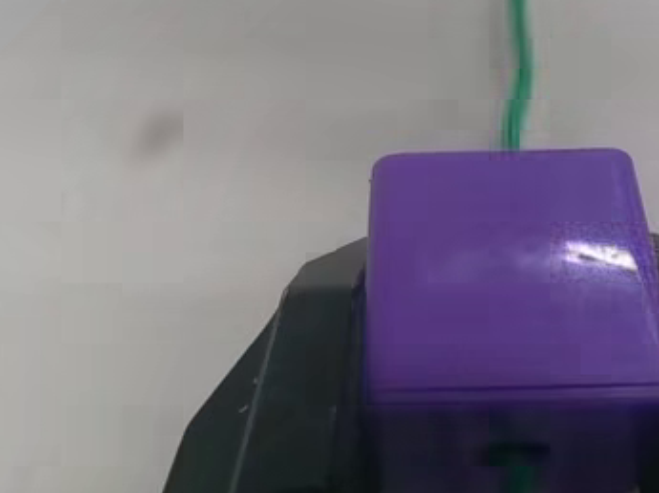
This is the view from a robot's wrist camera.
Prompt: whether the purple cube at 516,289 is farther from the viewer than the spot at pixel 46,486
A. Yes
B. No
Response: B.

